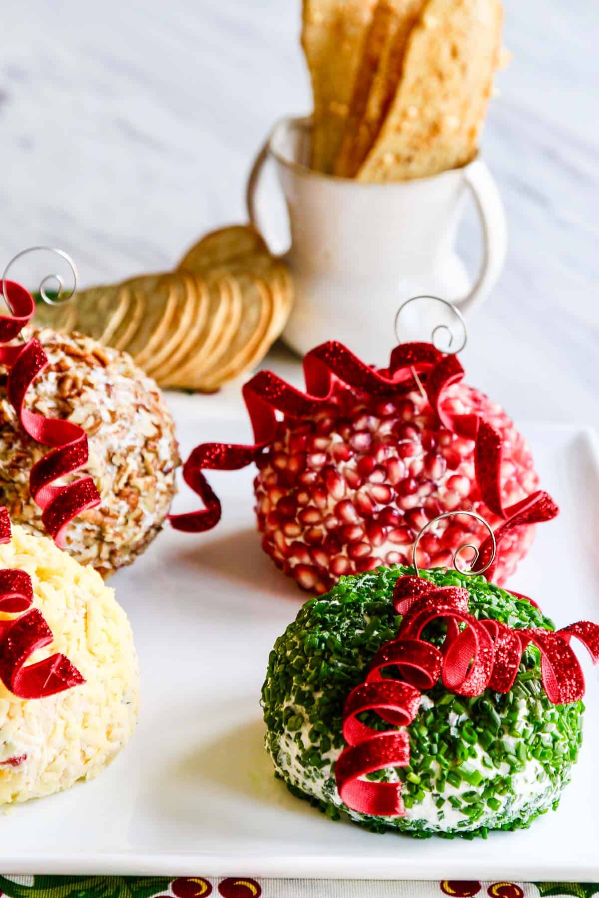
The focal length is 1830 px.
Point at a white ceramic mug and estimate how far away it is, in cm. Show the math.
Location: (373, 244)
Edges: (251, 221), (502, 262)
Span in the image = √((502 − 251)² + (262 − 221)²) = 254 px
Physical span ≈ 10.3 cm
Depth = focal length × physical span ÷ span in the image = 1830 × 10.3 ÷ 254 = 74.2 cm
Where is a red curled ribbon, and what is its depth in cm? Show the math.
Location: (370, 383)
Edges: (200, 445), (502, 440)
Span in the image = √((502 − 200)² + (445 − 440)²) = 302 px
Physical span ≈ 9.6 cm
Depth = focal length × physical span ÷ span in the image = 1830 × 9.6 ÷ 302 = 58.2 cm
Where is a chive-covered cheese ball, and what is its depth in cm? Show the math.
Location: (446, 726)
Edges: (271, 654), (567, 778)
Span in the image = √((567 − 271)² + (778 − 654)²) = 321 px
Physical span ≈ 8.7 cm
Depth = focal length × physical span ÷ span in the image = 1830 × 8.7 ÷ 321 = 49.6 cm
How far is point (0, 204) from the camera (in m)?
0.985
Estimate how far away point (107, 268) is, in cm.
91.0
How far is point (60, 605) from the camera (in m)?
0.512
